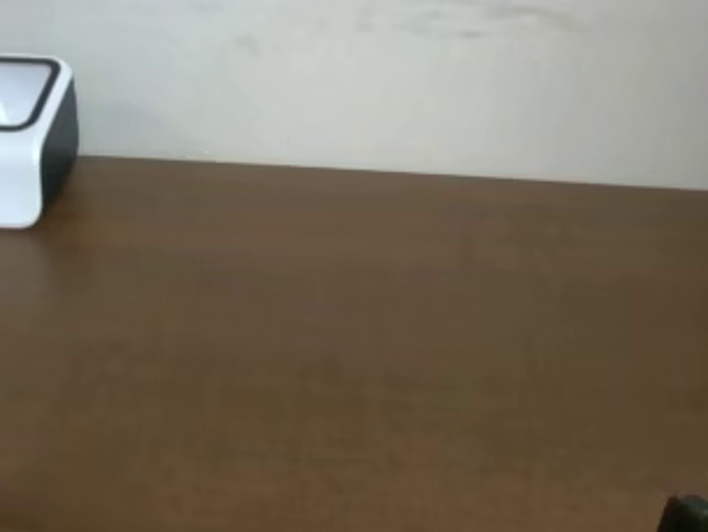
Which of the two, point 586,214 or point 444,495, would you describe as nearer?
point 444,495

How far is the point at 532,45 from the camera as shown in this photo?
58.5 cm

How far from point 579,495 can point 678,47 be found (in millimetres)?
393

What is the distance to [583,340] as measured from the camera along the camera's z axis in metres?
0.437

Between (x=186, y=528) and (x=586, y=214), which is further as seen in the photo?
(x=586, y=214)

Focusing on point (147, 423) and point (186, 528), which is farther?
point (147, 423)

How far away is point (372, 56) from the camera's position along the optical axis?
588mm

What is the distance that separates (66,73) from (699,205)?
1.624ft

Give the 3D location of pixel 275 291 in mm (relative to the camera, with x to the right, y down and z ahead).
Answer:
(-49, 15, 458)

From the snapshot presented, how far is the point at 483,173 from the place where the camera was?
2.089 feet

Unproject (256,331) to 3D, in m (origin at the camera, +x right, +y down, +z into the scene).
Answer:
(-0.055, 0.036, 0.420)

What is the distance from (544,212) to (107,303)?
327 millimetres

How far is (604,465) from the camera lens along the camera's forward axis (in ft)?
1.152

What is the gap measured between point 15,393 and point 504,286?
0.293 m

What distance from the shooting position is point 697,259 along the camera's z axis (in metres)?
0.532

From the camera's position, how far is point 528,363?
0.413m

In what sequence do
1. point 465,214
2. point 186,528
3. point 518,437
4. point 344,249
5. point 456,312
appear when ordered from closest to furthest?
point 186,528, point 518,437, point 456,312, point 344,249, point 465,214

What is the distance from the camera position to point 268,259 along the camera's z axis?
492mm

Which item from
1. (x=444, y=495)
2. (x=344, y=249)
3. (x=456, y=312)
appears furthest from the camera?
(x=344, y=249)

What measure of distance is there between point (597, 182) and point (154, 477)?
1.502ft

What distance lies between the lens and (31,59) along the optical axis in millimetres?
540

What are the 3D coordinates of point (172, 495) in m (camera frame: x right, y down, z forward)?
(-0.077, 0.097, 0.313)

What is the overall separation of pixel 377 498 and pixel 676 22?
0.442 metres
